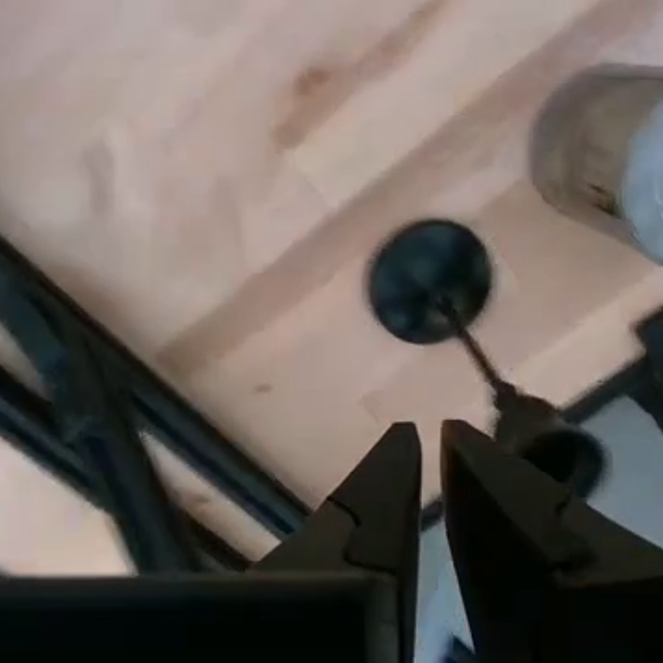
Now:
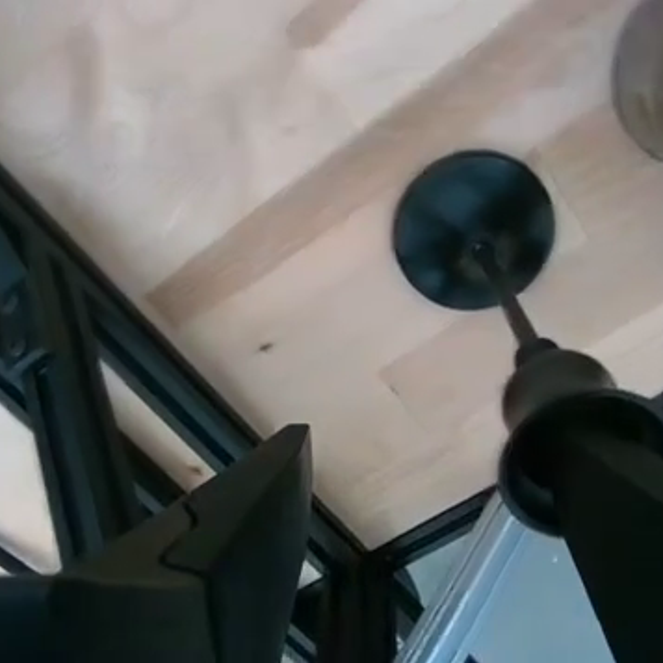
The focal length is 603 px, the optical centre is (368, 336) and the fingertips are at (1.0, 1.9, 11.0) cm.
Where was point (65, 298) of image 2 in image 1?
[97, 366]
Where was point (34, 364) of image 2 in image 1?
[85, 428]
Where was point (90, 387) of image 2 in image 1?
[134, 441]
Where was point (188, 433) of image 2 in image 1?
[203, 467]
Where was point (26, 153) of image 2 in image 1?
[47, 245]
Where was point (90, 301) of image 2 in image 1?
[112, 366]
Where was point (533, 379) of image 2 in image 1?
[513, 421]
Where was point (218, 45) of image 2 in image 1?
[215, 150]
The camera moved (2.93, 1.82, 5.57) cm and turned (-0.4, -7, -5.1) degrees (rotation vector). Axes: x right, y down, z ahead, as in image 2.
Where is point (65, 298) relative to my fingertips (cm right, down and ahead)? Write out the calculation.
Same point in image 1: (97, 366)
Lens distortion: small
With the camera's turn undone = (97, 366) rotated by (0.4, 7, 5.1) degrees = (180, 341)
Disparity in x = 180 - 65 = 115 px
Pixels from centre = 180 - 368 = -188 px
Depth = (focal length * move right - pixels from centre * move ahead) / disparity = (603 * 2.93 - (-188) * 5.57) / 115 = (1766.79 - (-1047.16)) / 115 = 2813.95 / 115 = 24.5 cm
Right of the camera = (x - centre x) * depth / focal length = (65 - 368) * 24.5 / 603 = -12.3 cm
Down from the camera = (y - centre y) * depth / focal length = (298 - 336) * 24.5 / 603 = -1.5 cm
From the fingertips = (right, down, depth) - fingertips = (-12.3, -1.5, 24.5) - (1.0, 1.9, 11.0) = (-13.3, -3.4, 13.5) cm
Between the fingers? no
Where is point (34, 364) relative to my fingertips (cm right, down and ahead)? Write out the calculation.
Same point in image 1: (85, 428)
Lens distortion: small
With the camera's turn undone = (85, 428) rotated by (0.4, 7, 5.1) degrees = (164, 398)
Disparity in x = 164 - 34 = 130 px
Pixels from centre = 164 - 368 = -204 px
Depth = (focal length * move right - pixels from centre * move ahead) / disparity = (603 * 2.93 - (-204) * 5.57) / 130 = (1766.79 - (-1136.28)) / 130 = 2903.07 / 130 = 22.3 cm
Right of the camera = (x - centre x) * depth / focal length = (34 - 368) * 22.3 / 603 = -12.4 cm
Down from the camera = (y - centre y) * depth / focal length = (364 - 336) * 22.3 / 603 = 1.0 cm
From the fingertips = (right, down, depth) - fingertips = (-12.4, 1.0, 22.3) - (1.0, 1.9, 11.0) = (-13.4, -0.9, 11.3) cm
Between the fingers? no
